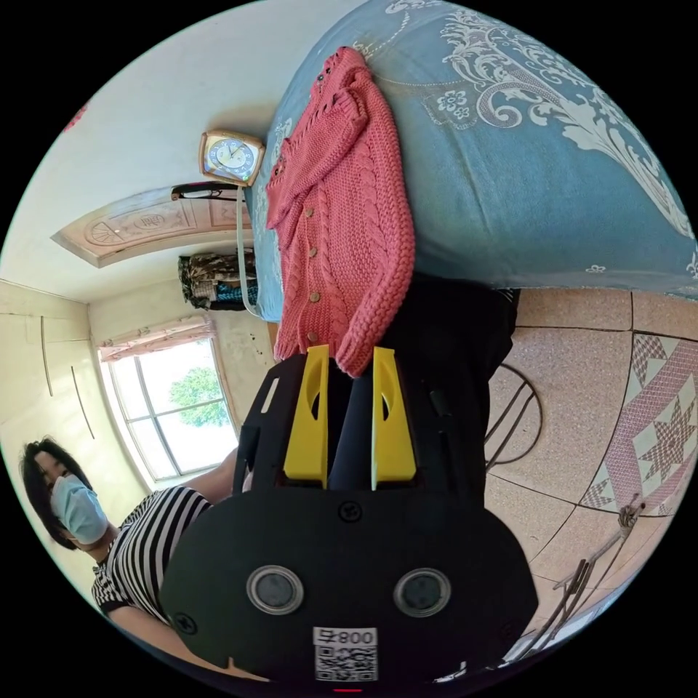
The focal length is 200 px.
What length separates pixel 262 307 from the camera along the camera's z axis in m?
0.984

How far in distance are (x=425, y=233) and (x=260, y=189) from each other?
1.047 m

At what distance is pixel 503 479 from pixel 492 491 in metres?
0.101

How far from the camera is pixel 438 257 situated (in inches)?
7.80

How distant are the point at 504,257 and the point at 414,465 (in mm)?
203

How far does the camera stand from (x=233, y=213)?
1392mm

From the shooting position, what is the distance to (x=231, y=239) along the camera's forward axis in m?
1.746

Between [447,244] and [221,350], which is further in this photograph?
[221,350]

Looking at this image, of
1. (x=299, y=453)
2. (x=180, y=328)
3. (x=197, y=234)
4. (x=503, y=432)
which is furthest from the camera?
(x=180, y=328)

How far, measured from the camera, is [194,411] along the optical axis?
2.699 metres

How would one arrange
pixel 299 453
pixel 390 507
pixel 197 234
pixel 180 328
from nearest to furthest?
pixel 390 507, pixel 299 453, pixel 197 234, pixel 180 328

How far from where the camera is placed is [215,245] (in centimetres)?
173.1

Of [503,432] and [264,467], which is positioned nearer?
[264,467]

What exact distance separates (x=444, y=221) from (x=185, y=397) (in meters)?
3.784

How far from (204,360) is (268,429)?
343.4 cm

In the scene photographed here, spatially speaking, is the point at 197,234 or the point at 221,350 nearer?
the point at 197,234

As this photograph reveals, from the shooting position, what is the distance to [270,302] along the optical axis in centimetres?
80.3

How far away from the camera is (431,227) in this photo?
168mm

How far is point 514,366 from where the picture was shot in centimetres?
54.0

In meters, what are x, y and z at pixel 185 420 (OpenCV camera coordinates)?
(-2.785, 1.104, 2.629)

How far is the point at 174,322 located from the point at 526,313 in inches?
138.63

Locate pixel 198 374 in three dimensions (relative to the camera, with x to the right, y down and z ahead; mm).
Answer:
(-2401, 303, 2657)

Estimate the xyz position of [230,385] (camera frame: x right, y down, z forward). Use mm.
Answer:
(-1929, 490, 2869)
